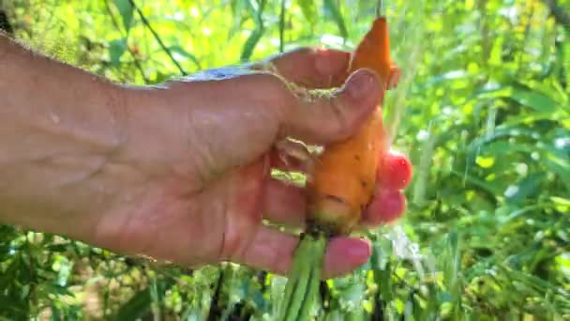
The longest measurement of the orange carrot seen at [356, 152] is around one hundred twenty millimetres.
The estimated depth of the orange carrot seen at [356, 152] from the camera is six hundred ninety-three millimetres.
